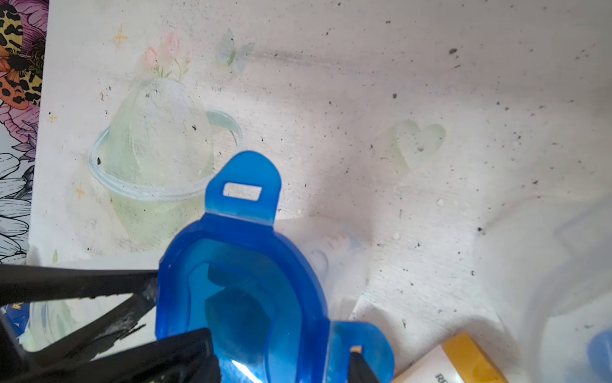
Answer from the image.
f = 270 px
* **camera range to the point at (87,276):** 4.3 inches
* **farther from viewpoint the point at (252,81) vs the point at (490,97):** the point at (252,81)
* **the point at (327,3) distance from viewpoint:** 9.9 inches
* **point-to-point distance the point at (335,204)–the point at (87,276):** 7.2 inches
* **the point at (540,42) camera depth:** 7.7 inches
* **viewer distance to the point at (335,204):** 9.7 inches
* **measured depth of the point at (291,131):** 10.3 inches
